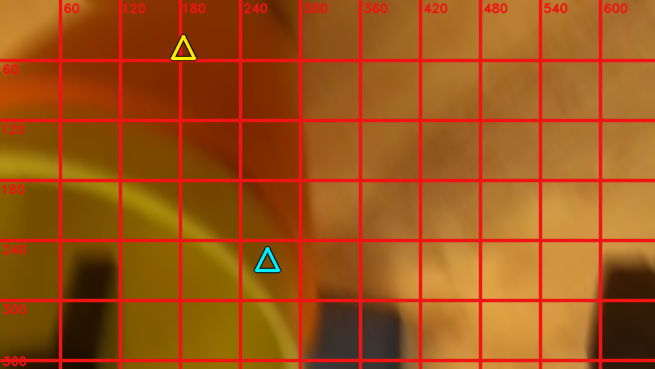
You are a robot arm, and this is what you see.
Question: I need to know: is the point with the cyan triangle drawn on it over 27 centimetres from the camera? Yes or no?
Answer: No

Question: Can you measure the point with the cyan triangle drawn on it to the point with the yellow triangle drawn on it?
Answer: About 4.6 centimetres

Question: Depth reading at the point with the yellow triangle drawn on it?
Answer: About 15.5 centimetres

